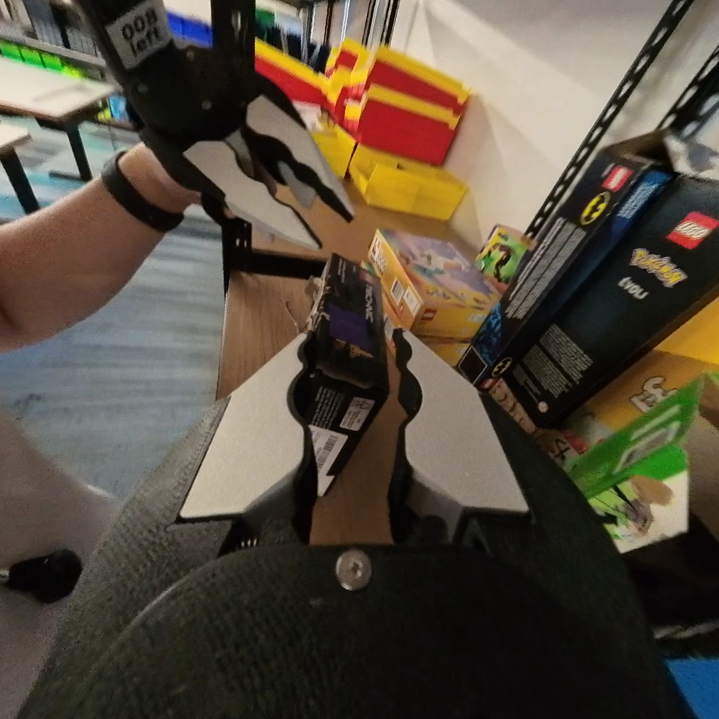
**distance camera the spot at pixel (557, 88)
A: 0.99 meters
B: 0.61 meters**
B

**Tell me how far into the scene the spot at pixel (41, 130) sits, measured from the camera.
A: 10.45 meters
B: 6.04 meters
C: 3.49 meters**
C

**What is the distance between the camera and the spot at pixel (49, 493)?
A: 0.51 meters
B: 0.24 meters
C: 0.35 meters
D: 0.73 meters**
B

**Depth of the spot at pixel (197, 308) from the viewer?
A: 4.21 meters
B: 2.08 meters
C: 0.50 meters
D: 1.02 meters**
B

**Can you measure the spot at pixel (197, 308) to the spot at pixel (169, 337)?
A: 0.88 meters
B: 0.55 meters
C: 1.42 meters
D: 0.34 meters**
D

**From where this photo was taken, how far away is the spot at pixel (566, 54)?
A: 0.33 meters
B: 0.60 meters**
B

